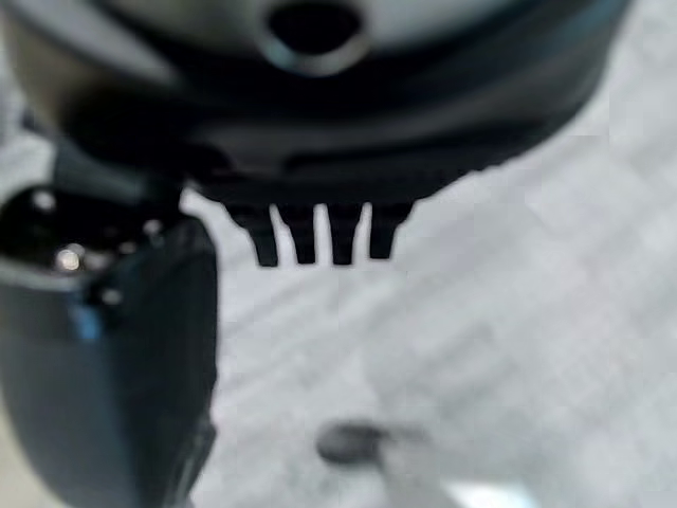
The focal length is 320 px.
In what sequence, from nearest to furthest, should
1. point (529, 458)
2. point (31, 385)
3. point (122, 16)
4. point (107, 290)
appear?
point (122, 16), point (107, 290), point (31, 385), point (529, 458)

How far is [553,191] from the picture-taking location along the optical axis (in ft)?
1.941

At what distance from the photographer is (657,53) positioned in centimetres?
63.2

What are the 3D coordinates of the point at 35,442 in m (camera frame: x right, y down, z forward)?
(-0.097, 0.057, 0.100)

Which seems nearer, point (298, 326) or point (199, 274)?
point (199, 274)

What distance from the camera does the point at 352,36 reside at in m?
0.046

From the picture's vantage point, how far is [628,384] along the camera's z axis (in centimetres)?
49.7

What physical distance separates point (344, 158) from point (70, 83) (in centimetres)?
4.5

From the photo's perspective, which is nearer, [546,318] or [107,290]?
[107,290]

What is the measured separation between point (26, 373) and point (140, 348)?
3.2 cm

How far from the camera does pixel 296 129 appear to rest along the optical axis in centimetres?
5.6

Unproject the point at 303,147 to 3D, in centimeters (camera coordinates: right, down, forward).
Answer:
(-0.6, -2.2, 5.9)

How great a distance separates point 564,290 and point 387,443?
1.292 feet

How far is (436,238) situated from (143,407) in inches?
22.17

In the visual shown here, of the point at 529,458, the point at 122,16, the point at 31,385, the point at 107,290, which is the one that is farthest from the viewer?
the point at 529,458

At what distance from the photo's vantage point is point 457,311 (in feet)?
1.831

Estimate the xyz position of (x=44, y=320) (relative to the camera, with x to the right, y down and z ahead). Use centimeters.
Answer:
(-6.8, 1.3, 7.4)

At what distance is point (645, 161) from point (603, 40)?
0.763 metres

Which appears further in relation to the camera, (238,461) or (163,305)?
(238,461)

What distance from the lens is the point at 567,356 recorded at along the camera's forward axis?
0.520 metres

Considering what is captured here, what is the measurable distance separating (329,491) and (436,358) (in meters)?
0.273

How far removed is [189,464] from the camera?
12.9 cm

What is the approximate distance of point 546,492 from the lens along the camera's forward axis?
47.4 cm
